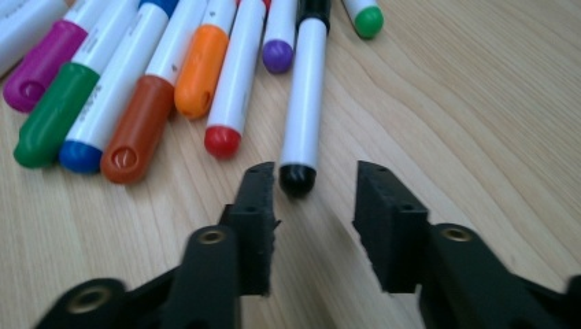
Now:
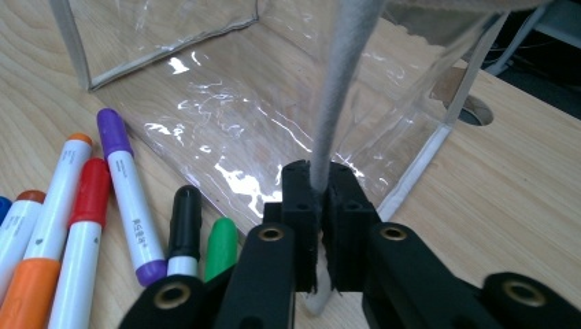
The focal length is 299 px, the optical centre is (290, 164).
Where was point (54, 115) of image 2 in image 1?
out of view
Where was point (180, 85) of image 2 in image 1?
out of view
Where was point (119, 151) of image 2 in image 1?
out of view
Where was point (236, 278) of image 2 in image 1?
on the gripper
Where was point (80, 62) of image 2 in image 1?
out of view
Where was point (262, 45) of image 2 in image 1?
out of view
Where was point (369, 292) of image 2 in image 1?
on the gripper
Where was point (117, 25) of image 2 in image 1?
out of view
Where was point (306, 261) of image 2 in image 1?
on the gripper
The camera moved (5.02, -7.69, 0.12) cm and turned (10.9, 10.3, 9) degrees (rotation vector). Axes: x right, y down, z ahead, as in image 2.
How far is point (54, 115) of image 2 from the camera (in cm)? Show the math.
Match in image 1: out of view, so can't triangulate
Depth by eye ≈ 22.0 cm
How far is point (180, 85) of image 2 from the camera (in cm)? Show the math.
Match in image 1: out of view, so can't triangulate
Depth by eye ≈ 25.6 cm
